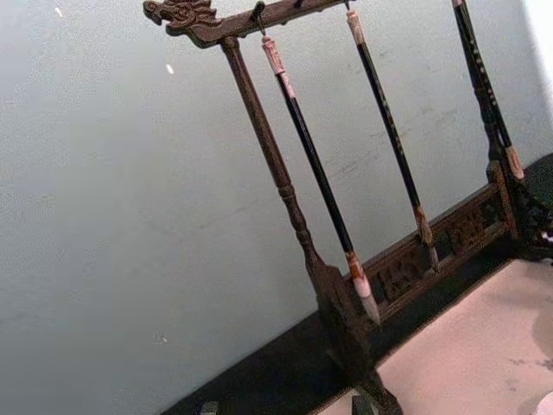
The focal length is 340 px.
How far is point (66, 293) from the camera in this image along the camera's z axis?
375 mm

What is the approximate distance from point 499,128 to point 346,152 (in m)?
0.182

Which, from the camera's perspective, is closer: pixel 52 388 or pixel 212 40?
pixel 212 40

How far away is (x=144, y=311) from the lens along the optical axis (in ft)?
1.331

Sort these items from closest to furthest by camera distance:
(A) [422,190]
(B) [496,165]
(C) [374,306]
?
1. (C) [374,306]
2. (B) [496,165]
3. (A) [422,190]

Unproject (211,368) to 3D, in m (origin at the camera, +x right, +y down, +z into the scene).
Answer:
(-0.087, 0.218, 0.443)

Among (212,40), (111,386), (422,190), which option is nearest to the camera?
(212,40)

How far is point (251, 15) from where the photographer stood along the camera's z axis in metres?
0.252

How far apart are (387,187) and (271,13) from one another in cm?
31.5

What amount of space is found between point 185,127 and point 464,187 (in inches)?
17.15

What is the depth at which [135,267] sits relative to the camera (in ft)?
1.295

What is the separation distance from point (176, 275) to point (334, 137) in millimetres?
268

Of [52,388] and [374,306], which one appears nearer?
[374,306]

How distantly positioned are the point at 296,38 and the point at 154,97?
0.186 metres

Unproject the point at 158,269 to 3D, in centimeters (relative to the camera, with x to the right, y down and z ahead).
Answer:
(-14.2, 8.0, 40.4)

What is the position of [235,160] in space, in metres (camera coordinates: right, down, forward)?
(-0.052, -0.051, 0.415)

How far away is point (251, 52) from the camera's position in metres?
0.401

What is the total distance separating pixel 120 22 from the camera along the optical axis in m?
0.352

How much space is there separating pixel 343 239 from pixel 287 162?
173 mm

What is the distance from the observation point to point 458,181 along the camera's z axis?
1.758ft

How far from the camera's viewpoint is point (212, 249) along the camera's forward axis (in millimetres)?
422

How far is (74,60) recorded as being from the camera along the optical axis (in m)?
0.344
